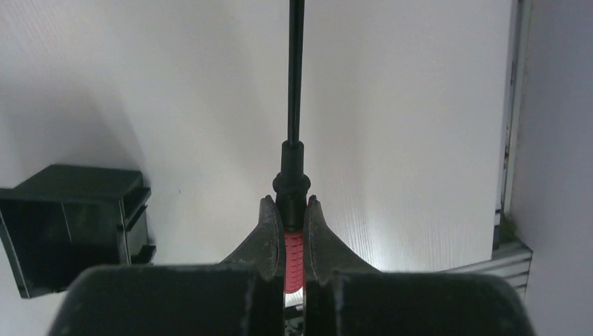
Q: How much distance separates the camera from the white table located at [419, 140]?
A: 0.379m, roughly.
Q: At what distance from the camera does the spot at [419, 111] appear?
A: Roughly 0.362m.
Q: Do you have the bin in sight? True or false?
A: true
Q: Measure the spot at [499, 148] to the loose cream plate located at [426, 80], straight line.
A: No loose cream plate in view, so I can't say.
